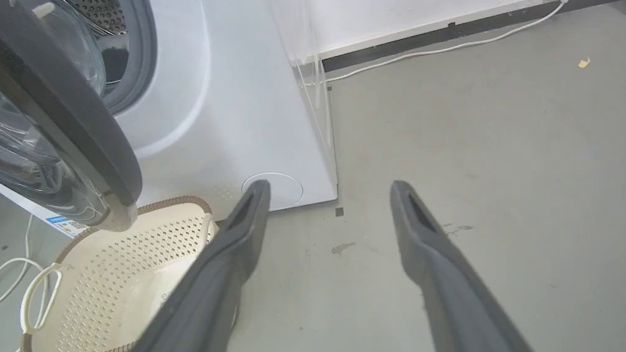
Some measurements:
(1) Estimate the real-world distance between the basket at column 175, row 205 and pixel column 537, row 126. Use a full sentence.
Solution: The 3D distance between the basket at column 175, row 205 and pixel column 537, row 126 comes to 28.7 in.
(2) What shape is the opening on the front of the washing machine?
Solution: It is round.
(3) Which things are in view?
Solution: I can see a washing machine with its door open, a cream plastic basket, white cables, a grey floor, part of a white wall and my gripper fingers.
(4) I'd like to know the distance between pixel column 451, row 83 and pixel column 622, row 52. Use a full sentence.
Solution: As the crow flies, pixel column 451, row 83 to pixel column 622, row 52 is 16.0 in.
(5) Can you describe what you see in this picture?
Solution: My two grey gripper fingers reach out over a plain grey floor, with a white front-loading washing machine standing open at the upper left and an empty cream laundry basket below its door.
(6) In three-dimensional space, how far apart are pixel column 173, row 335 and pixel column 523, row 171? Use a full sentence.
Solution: The distance from pixel column 173, row 335 to pixel column 523, row 171 is 25.8 in.
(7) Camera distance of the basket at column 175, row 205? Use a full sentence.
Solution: Relative to the camera, the basket at column 175, row 205 sits at a depth of 21.2 in.
